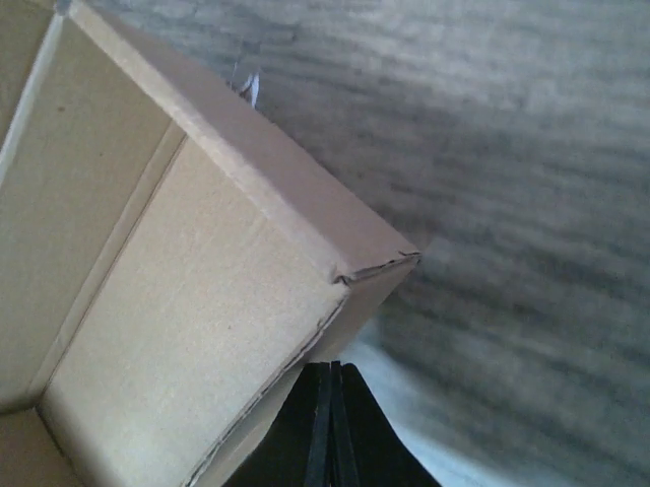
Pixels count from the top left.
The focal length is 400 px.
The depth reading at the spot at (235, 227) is 14.0 centimeters.
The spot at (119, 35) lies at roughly 9.0 centimeters from the camera.
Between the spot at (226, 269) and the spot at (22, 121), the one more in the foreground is the spot at (22, 121).
